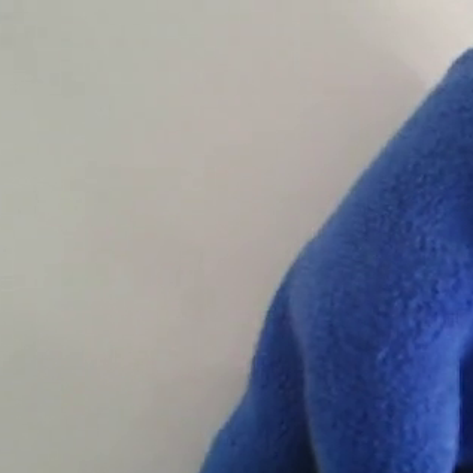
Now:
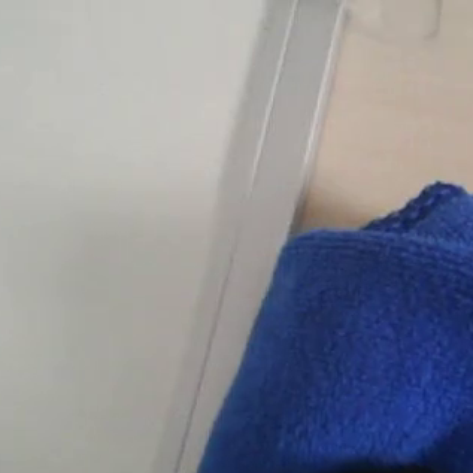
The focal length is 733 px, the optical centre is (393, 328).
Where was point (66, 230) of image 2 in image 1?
out of view
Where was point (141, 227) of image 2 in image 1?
out of view
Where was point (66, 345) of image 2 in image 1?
out of view
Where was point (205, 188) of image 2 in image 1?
out of view
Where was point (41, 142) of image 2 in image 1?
out of view
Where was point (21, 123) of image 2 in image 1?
out of view
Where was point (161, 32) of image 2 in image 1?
out of view
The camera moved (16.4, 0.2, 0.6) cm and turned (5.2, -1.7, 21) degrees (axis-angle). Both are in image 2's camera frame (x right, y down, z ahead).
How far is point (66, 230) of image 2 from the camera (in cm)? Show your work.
Same point in image 1: out of view, so can't triangulate
Depth ~ 14.5 cm
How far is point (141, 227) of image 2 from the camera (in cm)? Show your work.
Same point in image 1: out of view, so can't triangulate
Depth ~ 14.6 cm
